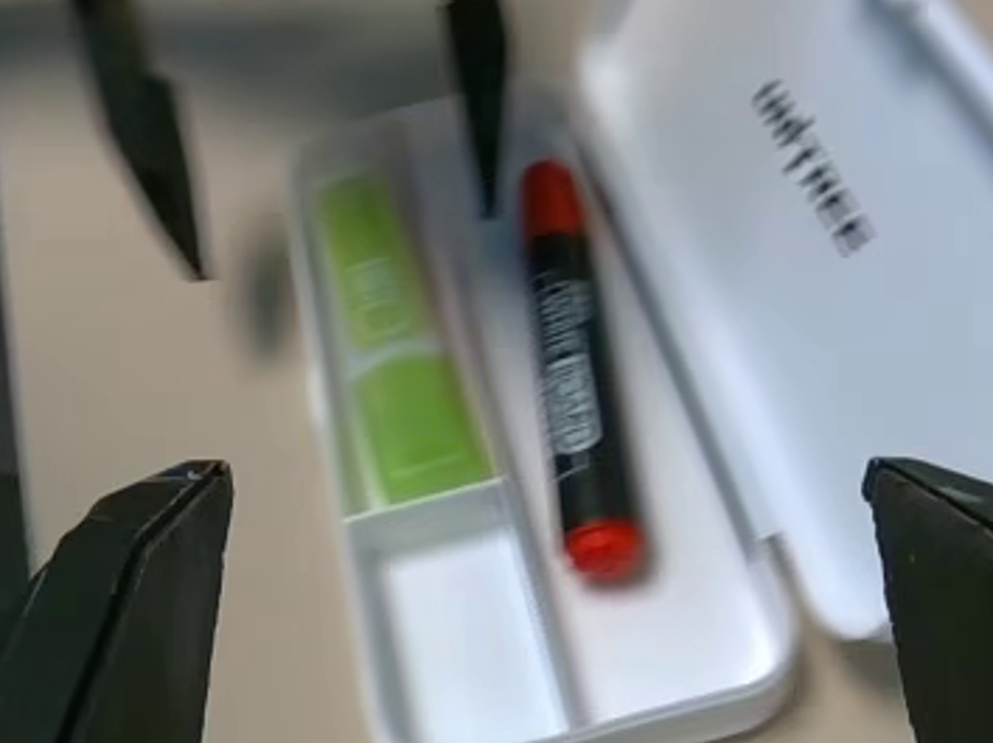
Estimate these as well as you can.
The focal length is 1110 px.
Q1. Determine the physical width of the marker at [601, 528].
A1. 0.6 inches

